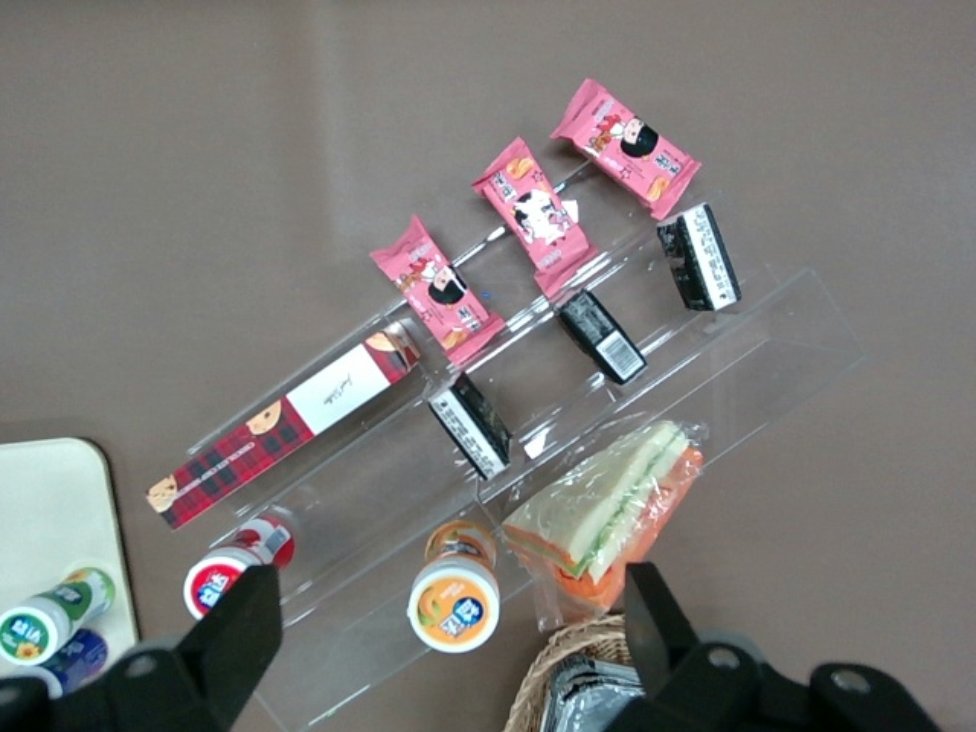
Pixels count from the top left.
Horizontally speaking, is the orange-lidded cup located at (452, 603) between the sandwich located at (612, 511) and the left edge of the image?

yes

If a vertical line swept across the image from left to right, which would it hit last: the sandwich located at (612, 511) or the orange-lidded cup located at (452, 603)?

the sandwich

